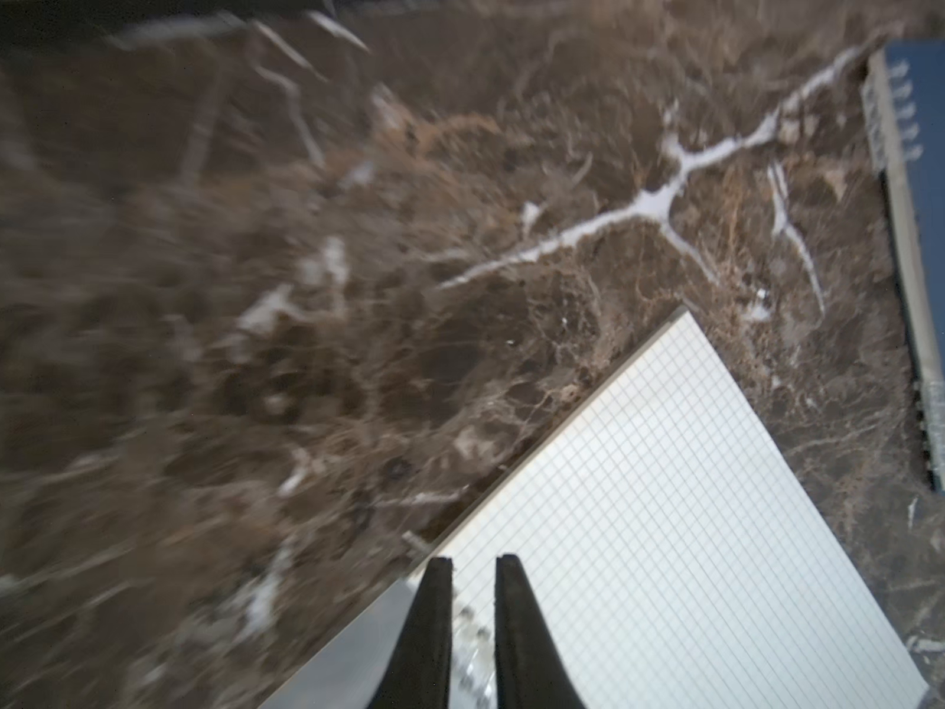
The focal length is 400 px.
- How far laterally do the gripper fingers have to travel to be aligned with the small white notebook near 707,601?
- right by 0.101m
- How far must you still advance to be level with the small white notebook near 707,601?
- 0.046m
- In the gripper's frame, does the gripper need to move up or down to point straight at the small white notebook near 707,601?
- down
